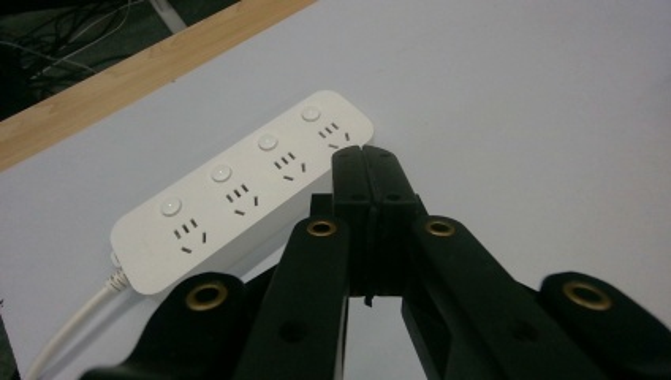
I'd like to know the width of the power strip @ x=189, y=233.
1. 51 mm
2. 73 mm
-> 2
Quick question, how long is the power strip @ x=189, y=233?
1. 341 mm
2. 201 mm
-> 2
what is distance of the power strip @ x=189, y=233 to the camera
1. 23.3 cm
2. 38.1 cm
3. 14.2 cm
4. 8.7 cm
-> 1
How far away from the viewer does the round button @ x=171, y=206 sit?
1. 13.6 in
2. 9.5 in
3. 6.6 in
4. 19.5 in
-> 2
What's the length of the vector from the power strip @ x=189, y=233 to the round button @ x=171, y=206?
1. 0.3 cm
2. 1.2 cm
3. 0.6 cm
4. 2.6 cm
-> 4
